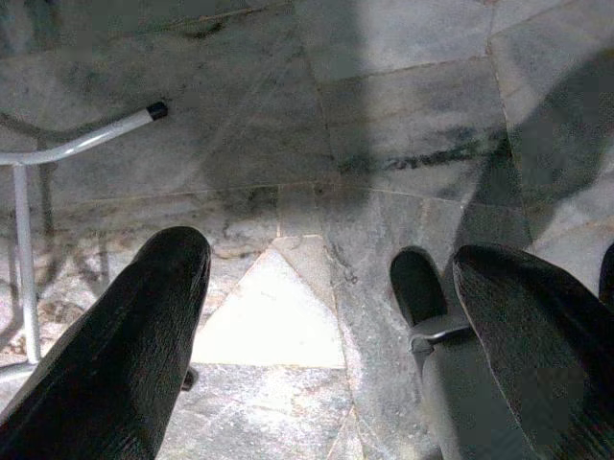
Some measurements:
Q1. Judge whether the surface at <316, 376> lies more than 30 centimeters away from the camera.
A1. Yes.

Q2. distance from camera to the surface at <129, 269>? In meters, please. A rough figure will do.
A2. 0.08

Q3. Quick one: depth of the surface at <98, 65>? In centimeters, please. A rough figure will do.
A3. 72

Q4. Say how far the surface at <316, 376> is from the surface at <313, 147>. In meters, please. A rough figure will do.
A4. 0.38

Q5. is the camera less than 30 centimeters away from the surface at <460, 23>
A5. No.

